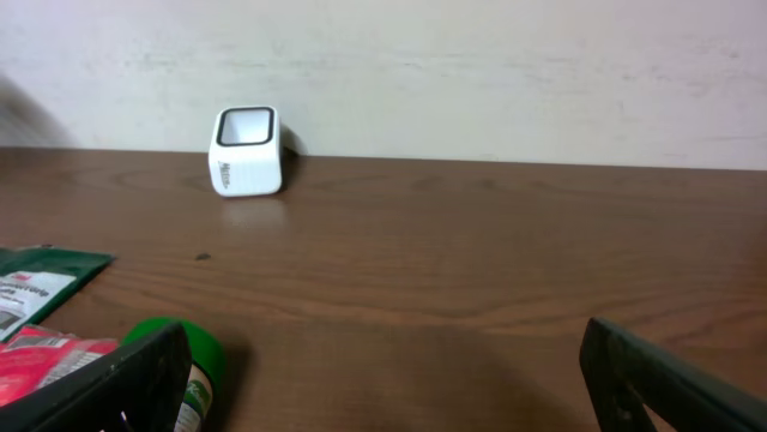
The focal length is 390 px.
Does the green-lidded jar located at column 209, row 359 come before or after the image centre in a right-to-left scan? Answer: After
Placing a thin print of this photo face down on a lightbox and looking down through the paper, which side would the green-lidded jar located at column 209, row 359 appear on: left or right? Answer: Right
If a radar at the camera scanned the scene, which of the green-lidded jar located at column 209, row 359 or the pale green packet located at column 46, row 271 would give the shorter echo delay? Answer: The green-lidded jar
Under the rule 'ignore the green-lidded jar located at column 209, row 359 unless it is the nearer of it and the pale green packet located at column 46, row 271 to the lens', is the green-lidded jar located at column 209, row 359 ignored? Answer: No
